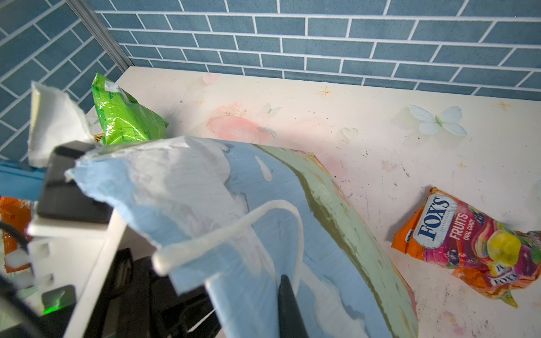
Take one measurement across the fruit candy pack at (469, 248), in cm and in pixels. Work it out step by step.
Physical size: about 9.5 cm
Endpoints: (458, 277), (484, 213)
Size in pixels = sqrt((484 - 458)^2 + (277 - 213)^2) = 69 px
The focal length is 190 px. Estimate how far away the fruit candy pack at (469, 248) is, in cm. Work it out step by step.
Depth = focal length * physical size / size in pixels = 190 * 9.5 / 69 = 26.2 cm
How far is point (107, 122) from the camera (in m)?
0.335
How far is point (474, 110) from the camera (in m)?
0.419
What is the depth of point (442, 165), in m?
0.366
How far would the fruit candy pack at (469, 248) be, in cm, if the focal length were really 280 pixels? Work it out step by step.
Depth = focal length * physical size / size in pixels = 280 * 9.5 / 69 = 38.6 cm
